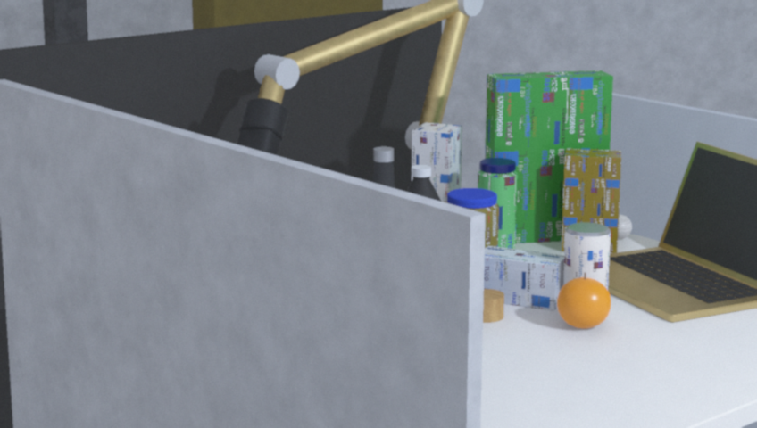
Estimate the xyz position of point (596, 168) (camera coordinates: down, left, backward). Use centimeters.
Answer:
(-7.5, -36.1, -250.2)

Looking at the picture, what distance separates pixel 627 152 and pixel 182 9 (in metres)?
2.967

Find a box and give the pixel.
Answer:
[524,276]

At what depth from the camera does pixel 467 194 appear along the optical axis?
94.95 inches

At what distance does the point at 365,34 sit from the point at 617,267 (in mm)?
597

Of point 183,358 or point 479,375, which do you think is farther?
point 183,358

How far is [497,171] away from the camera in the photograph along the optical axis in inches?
97.96

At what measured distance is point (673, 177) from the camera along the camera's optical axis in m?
2.994

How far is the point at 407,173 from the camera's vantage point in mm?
2979

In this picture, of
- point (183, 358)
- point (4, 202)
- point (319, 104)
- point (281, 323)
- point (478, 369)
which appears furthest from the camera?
point (319, 104)

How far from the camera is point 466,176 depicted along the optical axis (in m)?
5.811

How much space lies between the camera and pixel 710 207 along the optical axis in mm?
2453

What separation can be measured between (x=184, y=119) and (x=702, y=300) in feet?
3.072

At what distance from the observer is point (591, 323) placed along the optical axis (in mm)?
2141

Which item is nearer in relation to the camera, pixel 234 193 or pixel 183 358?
pixel 234 193

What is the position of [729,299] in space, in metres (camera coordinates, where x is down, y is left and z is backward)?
(0.127, -0.524, -2.259)

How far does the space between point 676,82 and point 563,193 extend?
3298mm

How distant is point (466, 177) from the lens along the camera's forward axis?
581.2 cm
